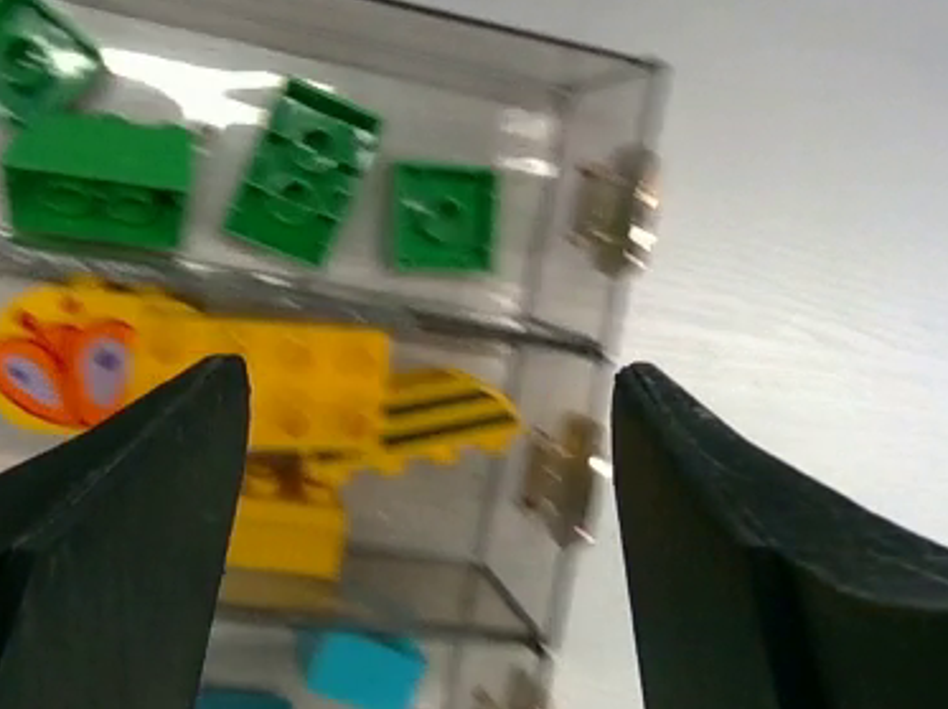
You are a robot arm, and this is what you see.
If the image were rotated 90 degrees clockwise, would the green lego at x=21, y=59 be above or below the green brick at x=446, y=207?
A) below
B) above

B) above

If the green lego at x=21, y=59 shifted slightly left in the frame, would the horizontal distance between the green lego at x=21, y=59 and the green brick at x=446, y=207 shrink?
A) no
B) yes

A) no

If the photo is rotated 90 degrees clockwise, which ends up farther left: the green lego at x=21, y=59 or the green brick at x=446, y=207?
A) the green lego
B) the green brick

B) the green brick

